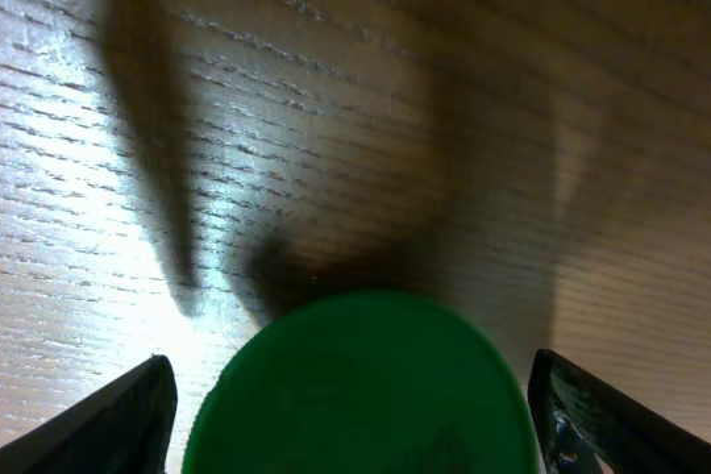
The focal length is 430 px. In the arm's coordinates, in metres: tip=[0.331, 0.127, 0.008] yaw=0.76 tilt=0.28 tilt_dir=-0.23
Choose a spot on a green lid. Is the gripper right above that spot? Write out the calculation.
Green lid: at (368, 387)
Going straight down, the gripper lands at: (332, 319)
Offset right in the picture: about 0.004 m
Offset up in the picture: about 0.013 m (measured parallel to the ground, though from here the point appears below the landing spot)
Picture right, in the arm's axes = (cos(yaw), sin(yaw)) = (cos(0.76), sin(0.76)) = (0.725, 0.689)
Picture up, in the arm's axes = (-sin(yaw), cos(yaw)) = (-0.689, 0.725)
Move = offset right * picture right + offset up * picture up = 0.004 * (0.725, 0.689) + 0.013 * (-0.689, 0.725) = (-0.006, 0.012) m
Target = tip + move = (0.331, 0.127) + (-0.006, 0.012) = (0.325, 0.139) m
Length of the move = sqrt((-0.006)^2 + 0.012^2) = 0.013 m
Lined up (within 0.02 m)? 0.013 < 0.02, so yes
